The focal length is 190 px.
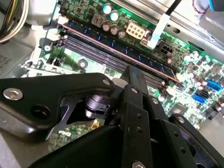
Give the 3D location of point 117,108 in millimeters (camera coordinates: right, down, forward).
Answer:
(4, 14, 110)

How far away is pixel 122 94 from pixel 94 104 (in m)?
0.018

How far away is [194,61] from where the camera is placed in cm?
22.8

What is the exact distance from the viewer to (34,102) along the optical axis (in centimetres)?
7.3

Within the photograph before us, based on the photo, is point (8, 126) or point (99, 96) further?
point (99, 96)

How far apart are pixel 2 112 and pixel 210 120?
0.275 meters

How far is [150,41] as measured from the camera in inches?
7.66

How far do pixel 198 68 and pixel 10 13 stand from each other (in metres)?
0.221

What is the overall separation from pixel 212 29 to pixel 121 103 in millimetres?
139

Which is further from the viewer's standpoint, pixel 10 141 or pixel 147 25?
pixel 147 25

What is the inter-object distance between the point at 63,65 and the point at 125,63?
0.076 m

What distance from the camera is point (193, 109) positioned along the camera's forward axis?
0.873ft

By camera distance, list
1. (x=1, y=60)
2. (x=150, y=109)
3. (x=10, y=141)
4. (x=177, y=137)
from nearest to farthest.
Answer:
(x=10, y=141), (x=177, y=137), (x=150, y=109), (x=1, y=60)

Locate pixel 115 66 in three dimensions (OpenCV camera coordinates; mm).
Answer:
(4, -21, 229)

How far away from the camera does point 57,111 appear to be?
0.074 meters

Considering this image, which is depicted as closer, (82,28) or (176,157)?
(176,157)

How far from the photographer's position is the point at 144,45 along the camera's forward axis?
0.693 feet

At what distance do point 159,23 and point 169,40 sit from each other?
3.3 cm

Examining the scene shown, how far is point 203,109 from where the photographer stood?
26.5 centimetres

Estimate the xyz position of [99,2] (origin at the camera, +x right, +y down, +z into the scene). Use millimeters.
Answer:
(-12, -84, 197)

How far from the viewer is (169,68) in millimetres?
226

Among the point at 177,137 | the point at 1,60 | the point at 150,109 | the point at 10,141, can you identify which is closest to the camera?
the point at 10,141

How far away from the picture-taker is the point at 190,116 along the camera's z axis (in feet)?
0.892
